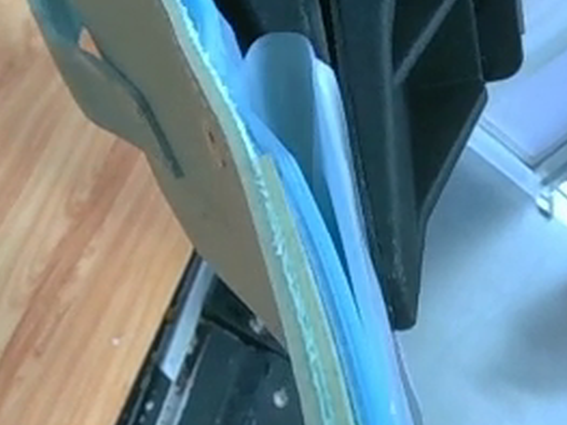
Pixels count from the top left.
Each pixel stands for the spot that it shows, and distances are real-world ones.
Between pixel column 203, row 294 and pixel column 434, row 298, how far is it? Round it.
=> 22 cm.
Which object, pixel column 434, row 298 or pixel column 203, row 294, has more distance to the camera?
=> Pixel column 434, row 298.
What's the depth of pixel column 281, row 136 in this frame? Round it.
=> 11 cm.
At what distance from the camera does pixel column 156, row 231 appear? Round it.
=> 61 cm.
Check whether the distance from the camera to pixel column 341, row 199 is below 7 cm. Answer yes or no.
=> No.
